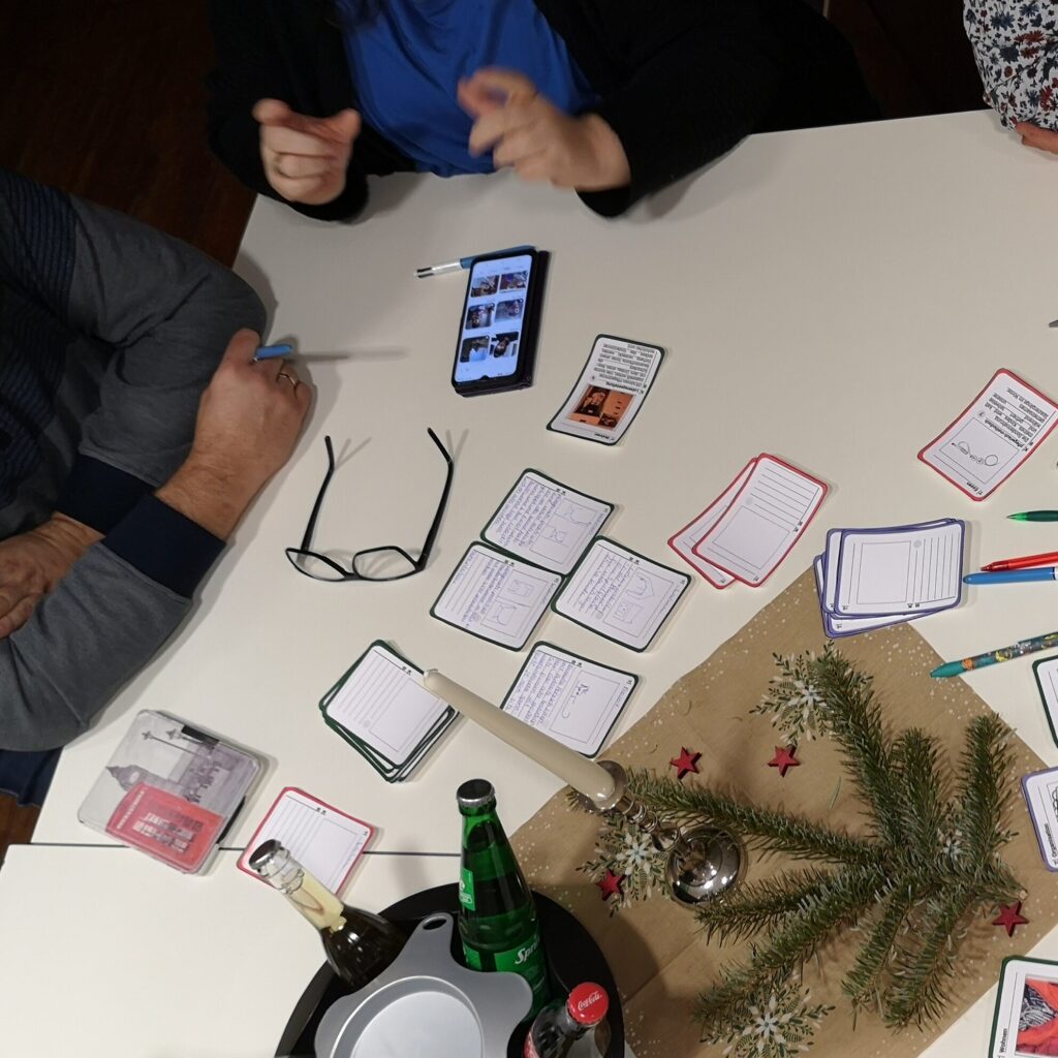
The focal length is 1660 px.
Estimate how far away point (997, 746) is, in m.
1.208
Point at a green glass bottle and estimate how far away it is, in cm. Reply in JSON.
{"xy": [496, 897], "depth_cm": 113.9}
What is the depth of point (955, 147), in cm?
150.3
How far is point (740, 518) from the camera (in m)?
1.370
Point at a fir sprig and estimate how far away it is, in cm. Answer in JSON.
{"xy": [857, 872], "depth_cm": 114.1}
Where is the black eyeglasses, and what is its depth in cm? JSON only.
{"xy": [371, 555], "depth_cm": 147.1}
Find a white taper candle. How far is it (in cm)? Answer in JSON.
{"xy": [526, 739], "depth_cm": 111.6}
